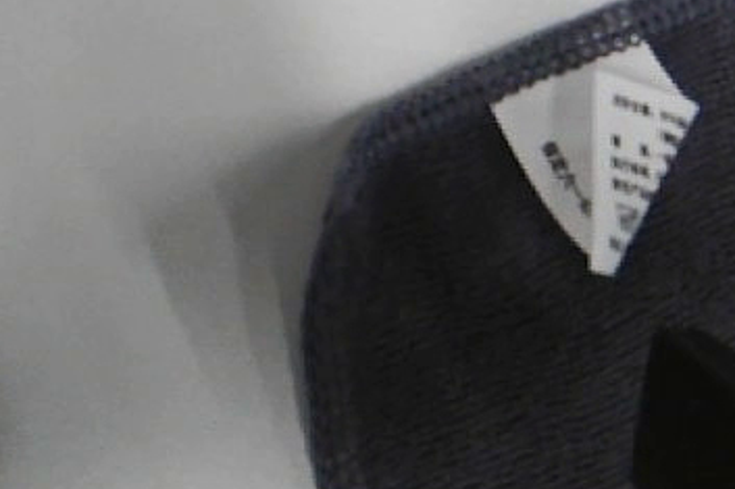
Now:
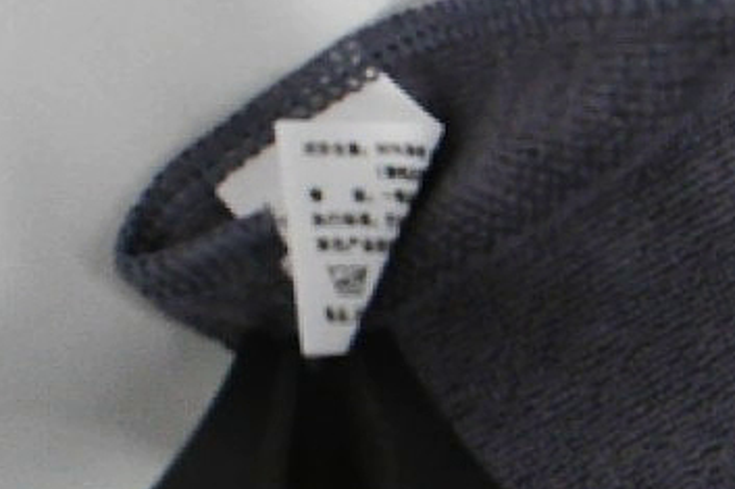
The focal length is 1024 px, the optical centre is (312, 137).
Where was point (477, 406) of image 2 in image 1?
out of view
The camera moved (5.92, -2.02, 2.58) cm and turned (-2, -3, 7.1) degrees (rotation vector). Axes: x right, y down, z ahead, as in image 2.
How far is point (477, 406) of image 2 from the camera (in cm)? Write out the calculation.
In image 1: out of view, so can't triangulate
Estimated depth ≈ 12.5 cm
